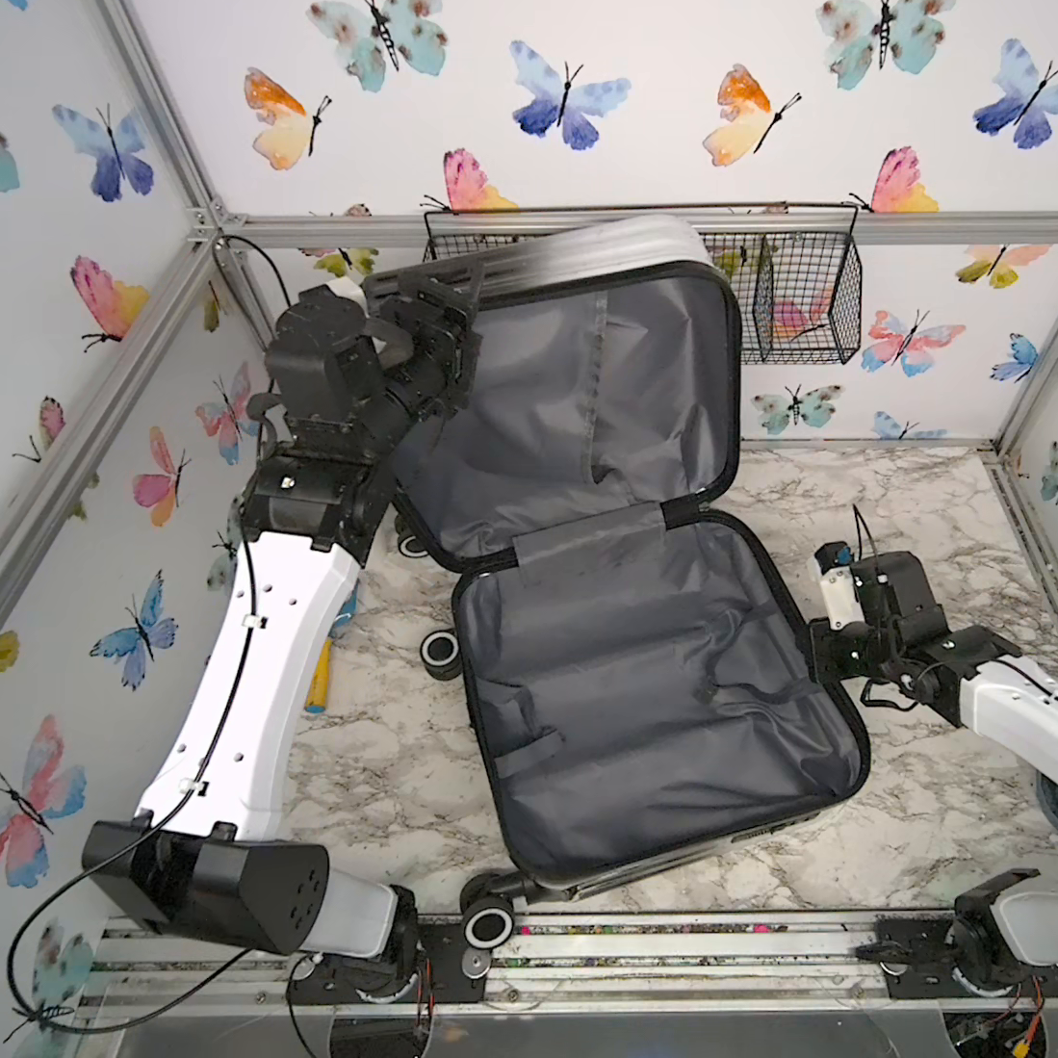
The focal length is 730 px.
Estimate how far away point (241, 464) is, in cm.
105.0
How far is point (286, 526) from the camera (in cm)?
46.8
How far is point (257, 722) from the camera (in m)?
0.418
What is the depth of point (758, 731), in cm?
87.8
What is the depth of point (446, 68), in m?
0.825
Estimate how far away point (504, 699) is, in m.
0.874
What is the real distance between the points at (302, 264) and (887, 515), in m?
0.936
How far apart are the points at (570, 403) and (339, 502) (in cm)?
34.5
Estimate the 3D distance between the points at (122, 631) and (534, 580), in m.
0.472
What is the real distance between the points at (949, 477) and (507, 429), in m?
0.769
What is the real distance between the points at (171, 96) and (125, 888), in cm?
86.0
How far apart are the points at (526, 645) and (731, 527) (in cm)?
32.1
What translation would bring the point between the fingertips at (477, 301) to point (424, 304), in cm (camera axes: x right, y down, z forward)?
-2.4, 2.7, -8.4
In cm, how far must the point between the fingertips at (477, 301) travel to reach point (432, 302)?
9.5
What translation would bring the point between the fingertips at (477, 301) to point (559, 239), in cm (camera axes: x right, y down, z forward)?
6.9, -7.9, 6.0
